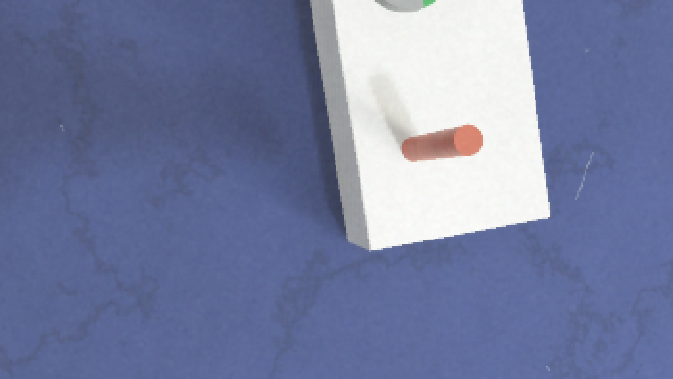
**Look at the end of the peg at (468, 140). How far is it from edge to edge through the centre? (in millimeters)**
Approx. 9 mm

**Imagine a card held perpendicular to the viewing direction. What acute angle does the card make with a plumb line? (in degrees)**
Approx. 79 deg

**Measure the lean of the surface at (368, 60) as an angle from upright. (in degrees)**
Approx. 90 deg

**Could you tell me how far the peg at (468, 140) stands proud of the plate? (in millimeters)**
Approx. 52 mm

